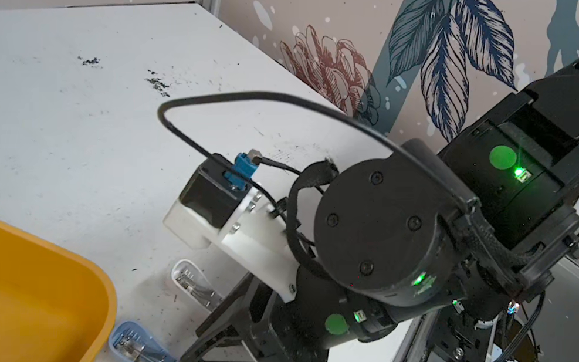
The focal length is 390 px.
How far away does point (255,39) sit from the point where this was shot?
93.3 centimetres.

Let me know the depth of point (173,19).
82.4 centimetres.

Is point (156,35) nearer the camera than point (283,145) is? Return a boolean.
False

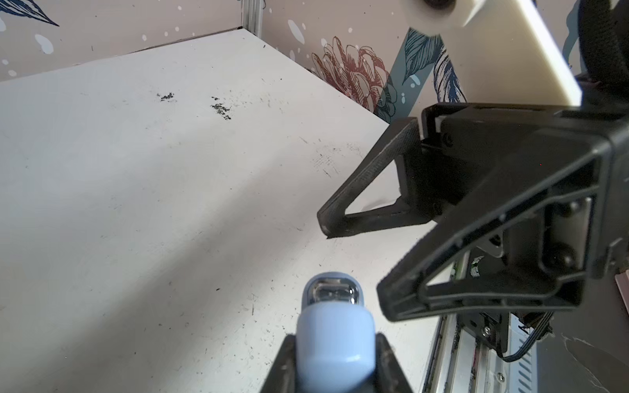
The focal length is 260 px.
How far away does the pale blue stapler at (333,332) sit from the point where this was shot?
7.4 centimetres.

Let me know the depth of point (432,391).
30.2 centimetres.

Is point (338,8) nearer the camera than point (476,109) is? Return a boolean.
False

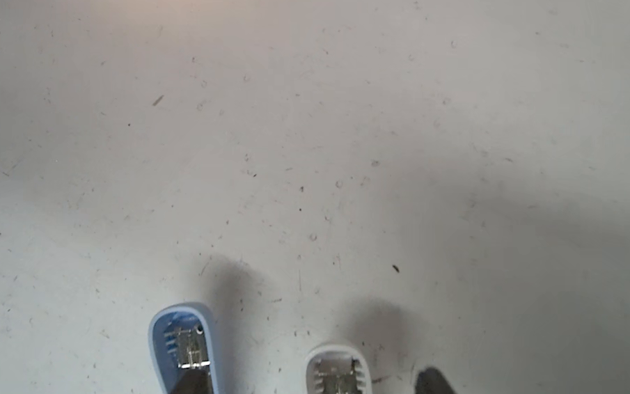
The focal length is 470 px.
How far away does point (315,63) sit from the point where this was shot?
26.9 centimetres.

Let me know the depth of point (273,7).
28.4 centimetres.

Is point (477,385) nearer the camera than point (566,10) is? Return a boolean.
True

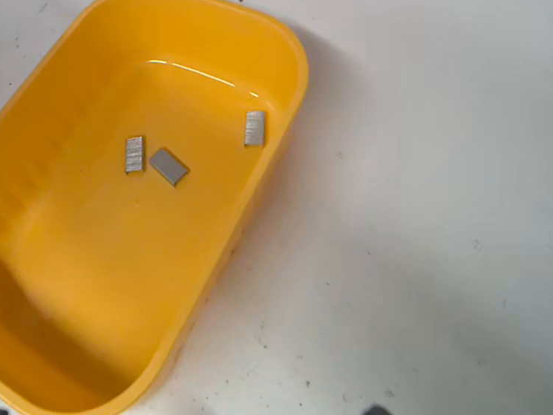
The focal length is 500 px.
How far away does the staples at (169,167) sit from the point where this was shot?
33.7 centimetres.

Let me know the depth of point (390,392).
28.8 centimetres.

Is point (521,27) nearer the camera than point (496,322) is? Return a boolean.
False

